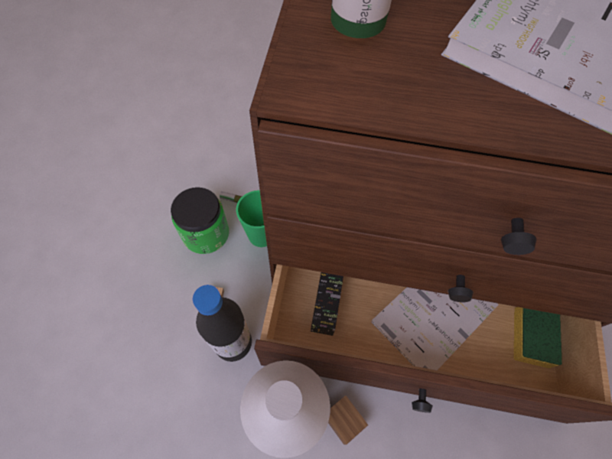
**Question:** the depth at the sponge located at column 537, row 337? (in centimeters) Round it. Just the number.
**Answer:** 64

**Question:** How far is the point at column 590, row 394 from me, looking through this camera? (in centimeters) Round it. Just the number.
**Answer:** 57

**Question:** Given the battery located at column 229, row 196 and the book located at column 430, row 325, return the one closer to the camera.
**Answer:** book

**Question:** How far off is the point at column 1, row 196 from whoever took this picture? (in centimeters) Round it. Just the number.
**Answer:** 78

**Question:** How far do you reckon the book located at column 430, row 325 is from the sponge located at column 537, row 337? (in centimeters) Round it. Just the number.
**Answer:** 16

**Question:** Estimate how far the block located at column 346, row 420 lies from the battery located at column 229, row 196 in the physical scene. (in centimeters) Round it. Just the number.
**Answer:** 42

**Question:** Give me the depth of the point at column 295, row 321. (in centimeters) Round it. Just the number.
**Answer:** 68

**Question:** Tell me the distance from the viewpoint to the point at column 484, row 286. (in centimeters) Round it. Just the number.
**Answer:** 51

